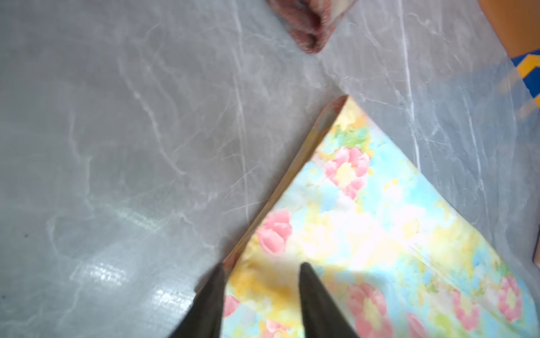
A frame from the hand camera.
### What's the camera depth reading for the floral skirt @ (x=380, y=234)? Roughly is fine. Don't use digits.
One hundred seventy-eight millimetres.

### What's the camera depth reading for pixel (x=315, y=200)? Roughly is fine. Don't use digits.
One hundred fifty-six millimetres.

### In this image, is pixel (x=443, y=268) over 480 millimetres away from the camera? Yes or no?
No.

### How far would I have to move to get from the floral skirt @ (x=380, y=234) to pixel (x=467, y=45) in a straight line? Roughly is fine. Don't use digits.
Two hundred ninety-one millimetres.

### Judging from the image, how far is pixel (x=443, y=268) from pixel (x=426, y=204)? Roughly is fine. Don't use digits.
Seventy-two millimetres.

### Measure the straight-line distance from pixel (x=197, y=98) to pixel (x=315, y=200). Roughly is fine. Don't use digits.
One hundred twenty-one millimetres.

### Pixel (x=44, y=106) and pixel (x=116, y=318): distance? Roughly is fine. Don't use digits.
One hundred thirty-seven millimetres.

